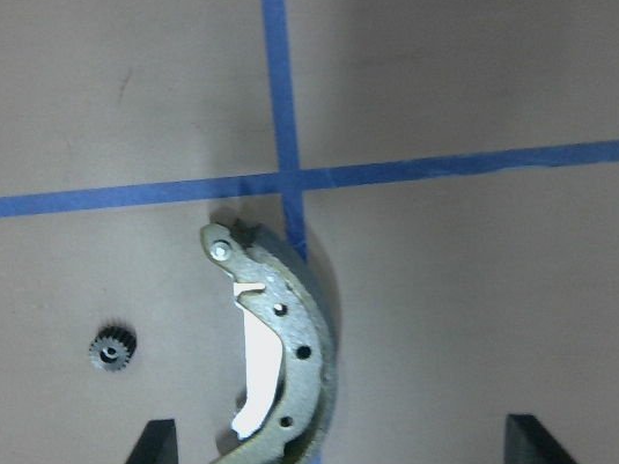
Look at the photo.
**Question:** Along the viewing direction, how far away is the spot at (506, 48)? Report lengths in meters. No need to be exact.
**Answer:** 0.24

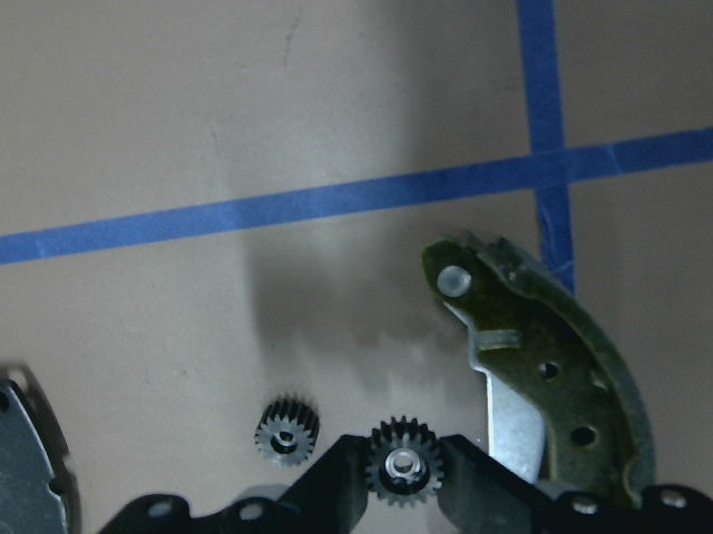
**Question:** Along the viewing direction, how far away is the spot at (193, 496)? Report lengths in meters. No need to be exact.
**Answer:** 0.20

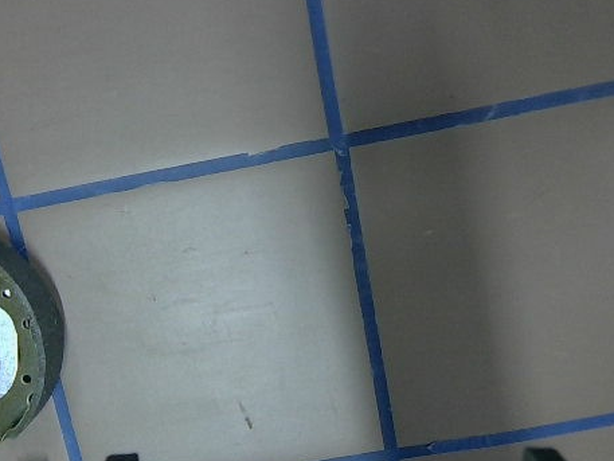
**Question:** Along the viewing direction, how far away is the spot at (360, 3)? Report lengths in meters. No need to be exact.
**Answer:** 0.42

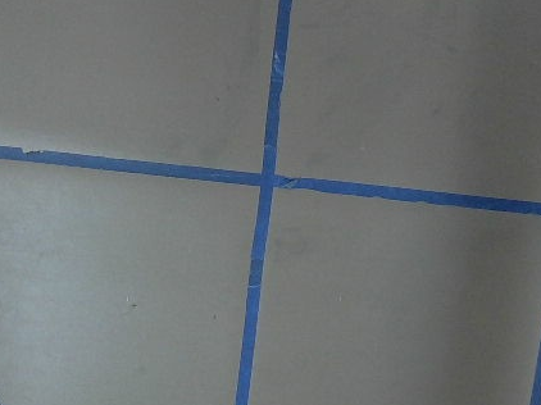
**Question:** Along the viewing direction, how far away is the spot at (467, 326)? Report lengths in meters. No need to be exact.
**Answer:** 0.49

